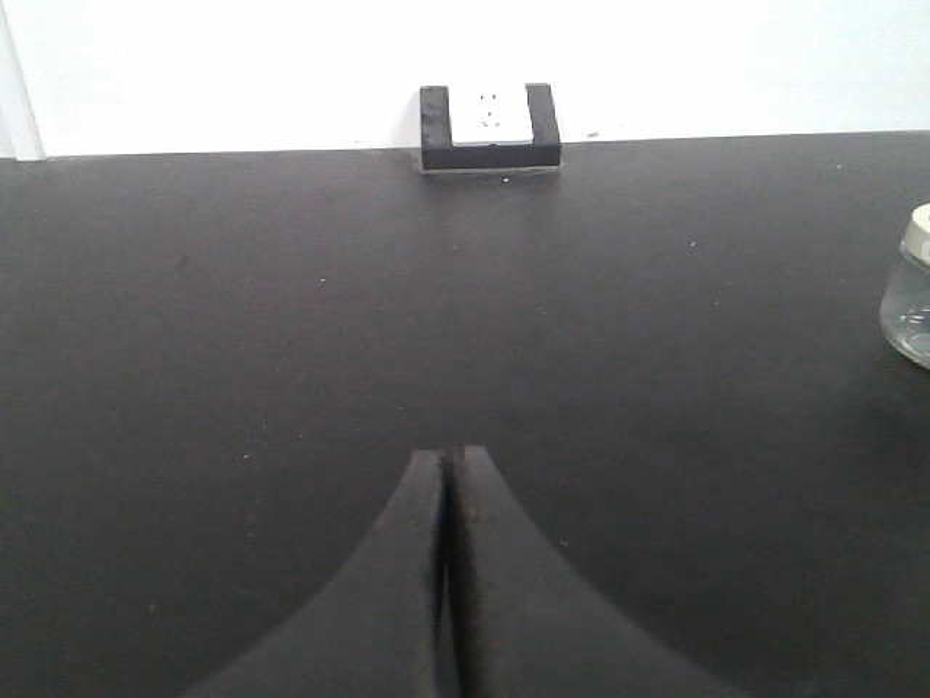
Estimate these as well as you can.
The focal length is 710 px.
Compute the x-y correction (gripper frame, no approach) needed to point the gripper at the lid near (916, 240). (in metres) 0.260 metres to the right, 0.033 metres down
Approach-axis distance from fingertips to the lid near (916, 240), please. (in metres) 0.275 metres
